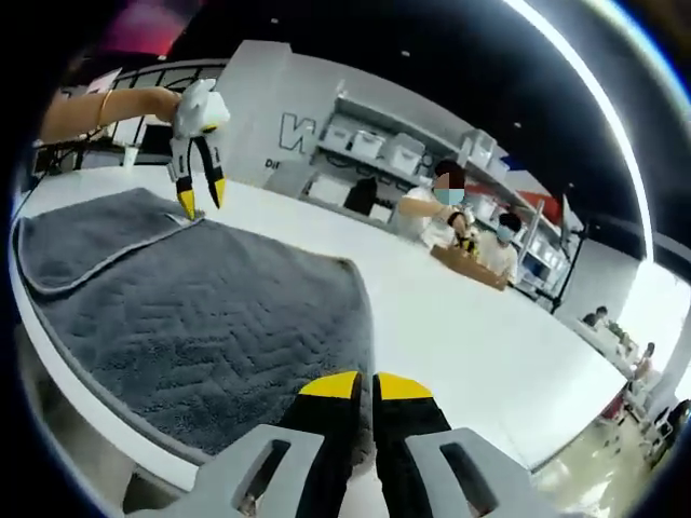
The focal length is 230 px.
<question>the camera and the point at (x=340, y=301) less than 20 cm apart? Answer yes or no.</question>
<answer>No.</answer>
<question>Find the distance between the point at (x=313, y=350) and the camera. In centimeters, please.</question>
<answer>16.7</answer>
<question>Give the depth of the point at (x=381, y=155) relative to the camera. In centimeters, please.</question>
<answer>221.1</answer>
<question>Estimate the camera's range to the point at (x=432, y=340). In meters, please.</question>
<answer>0.253</answer>
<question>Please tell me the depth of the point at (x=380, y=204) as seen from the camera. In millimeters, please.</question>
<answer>2680</answer>
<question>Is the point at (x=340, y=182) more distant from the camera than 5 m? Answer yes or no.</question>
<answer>No.</answer>
